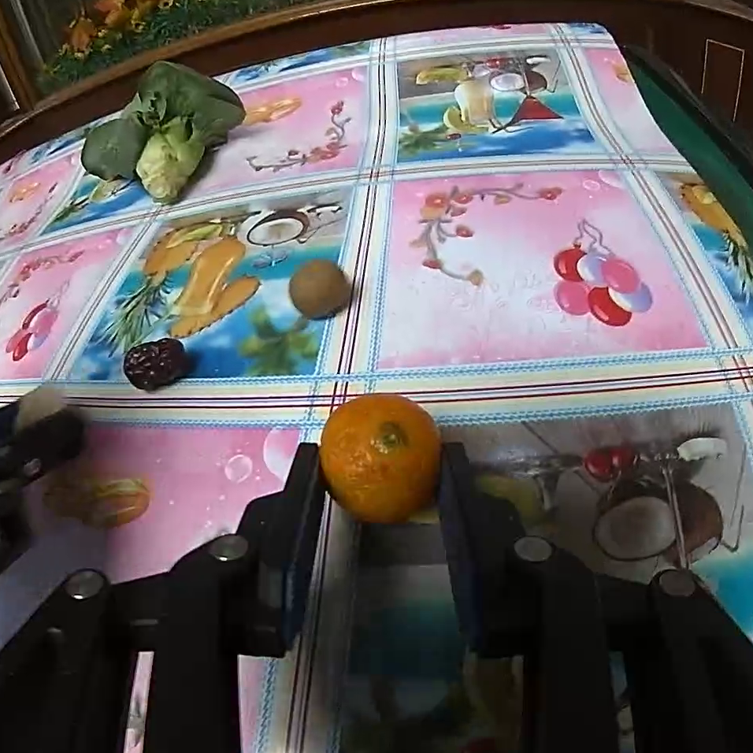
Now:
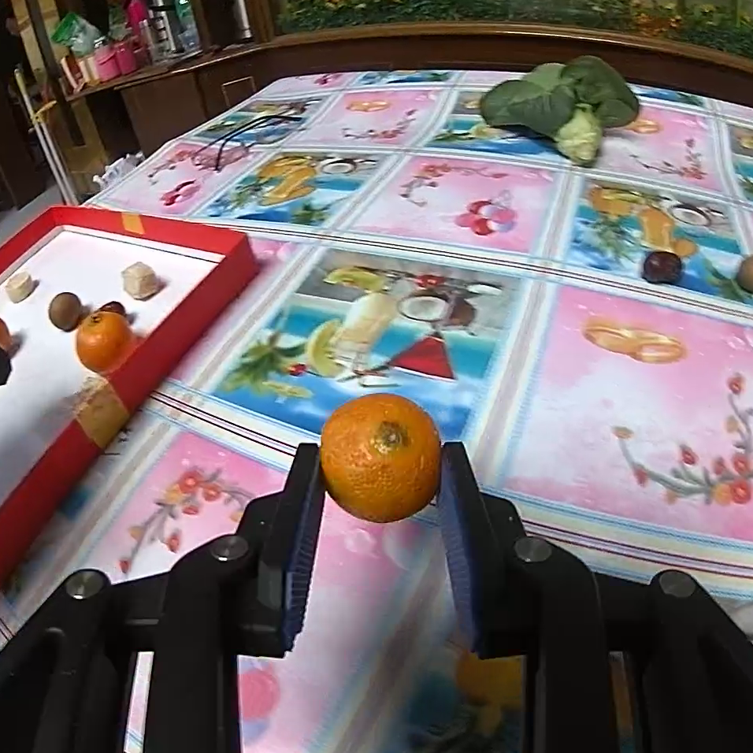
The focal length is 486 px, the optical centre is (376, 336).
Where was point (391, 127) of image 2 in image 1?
[30, 215]
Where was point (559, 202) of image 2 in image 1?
[110, 276]
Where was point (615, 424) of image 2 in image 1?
hidden
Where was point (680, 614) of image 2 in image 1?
on the gripper
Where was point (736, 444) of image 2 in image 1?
hidden
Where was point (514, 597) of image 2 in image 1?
on the gripper
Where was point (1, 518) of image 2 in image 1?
out of view
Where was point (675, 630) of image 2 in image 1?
on the gripper
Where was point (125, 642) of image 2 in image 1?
on the gripper
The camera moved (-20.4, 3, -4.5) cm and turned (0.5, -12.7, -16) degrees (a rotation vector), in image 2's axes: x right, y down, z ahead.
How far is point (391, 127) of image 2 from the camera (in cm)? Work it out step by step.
Same point in image 1: (30, 215)
Lens distortion: too large to triangulate
Estimated depth: about 45.4 cm
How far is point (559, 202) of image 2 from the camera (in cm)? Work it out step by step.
Same point in image 1: (110, 276)
Lens distortion: too large to triangulate
Estimated depth: about 31.0 cm
